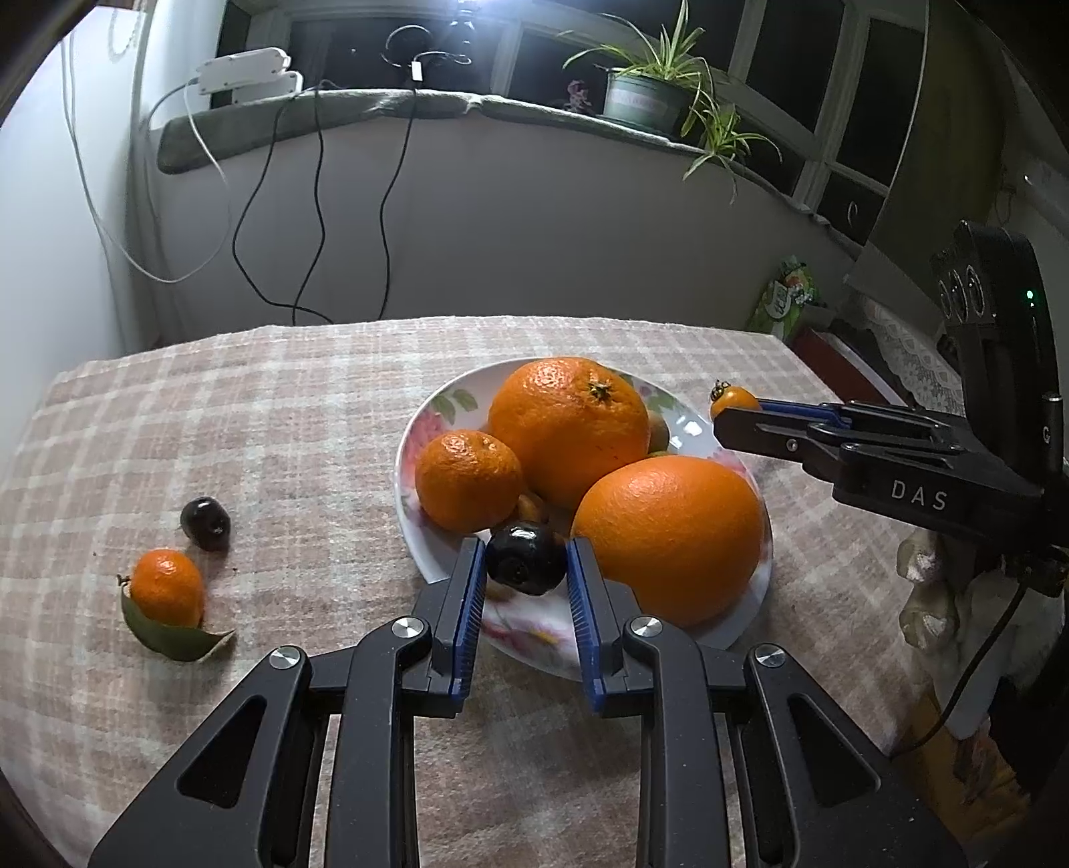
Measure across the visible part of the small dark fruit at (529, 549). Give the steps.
Actual span ≈ 2.1 cm
Opposite edges: (513, 588), (541, 524)
Apparent span = √((541 − 513)² + (588 − 524)²) = 70 px
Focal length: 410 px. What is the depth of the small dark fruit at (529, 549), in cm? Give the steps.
Distance = focal length × actual span ÷ apparent span = 410 × 2.1 ÷ 70 = 12.3 cm
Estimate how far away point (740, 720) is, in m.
0.06
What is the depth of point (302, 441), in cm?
20.0
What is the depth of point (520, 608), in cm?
14.1
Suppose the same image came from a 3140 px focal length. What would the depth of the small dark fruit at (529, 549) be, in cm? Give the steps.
Distance = focal length × actual span ÷ apparent span = 3140 × 2.1 ÷ 70 = 94.2 cm
